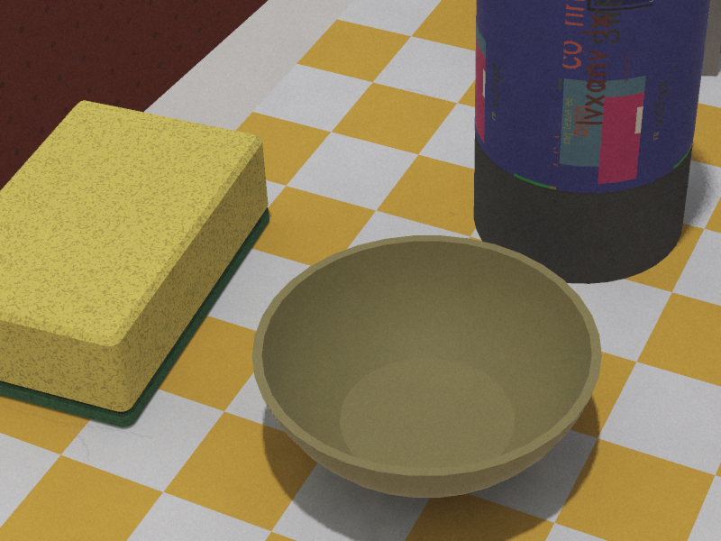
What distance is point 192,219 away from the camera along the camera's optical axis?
533mm

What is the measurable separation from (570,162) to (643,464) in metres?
0.102

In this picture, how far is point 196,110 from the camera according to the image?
2.132 feet

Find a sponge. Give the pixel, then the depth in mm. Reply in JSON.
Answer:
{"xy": [119, 254], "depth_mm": 521}

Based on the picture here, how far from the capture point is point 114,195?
1.787 ft

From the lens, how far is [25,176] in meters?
0.555

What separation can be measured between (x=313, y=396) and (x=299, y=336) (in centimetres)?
2.0

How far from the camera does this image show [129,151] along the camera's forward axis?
22.18 inches

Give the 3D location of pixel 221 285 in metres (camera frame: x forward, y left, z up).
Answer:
(0.560, 0.048, -0.005)

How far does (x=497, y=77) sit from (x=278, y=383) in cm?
12.4

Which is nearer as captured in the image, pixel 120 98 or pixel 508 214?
pixel 508 214

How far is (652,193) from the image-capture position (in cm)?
54.1

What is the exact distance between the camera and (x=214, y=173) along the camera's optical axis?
0.552m

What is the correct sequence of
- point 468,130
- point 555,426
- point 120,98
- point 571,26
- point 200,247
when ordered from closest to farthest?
point 555,426 → point 571,26 → point 200,247 → point 468,130 → point 120,98

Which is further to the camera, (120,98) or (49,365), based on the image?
(120,98)

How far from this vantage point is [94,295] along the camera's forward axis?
50.6cm

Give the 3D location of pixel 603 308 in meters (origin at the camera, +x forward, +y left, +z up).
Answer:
(0.550, -0.083, -0.013)

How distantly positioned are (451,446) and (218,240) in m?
0.113
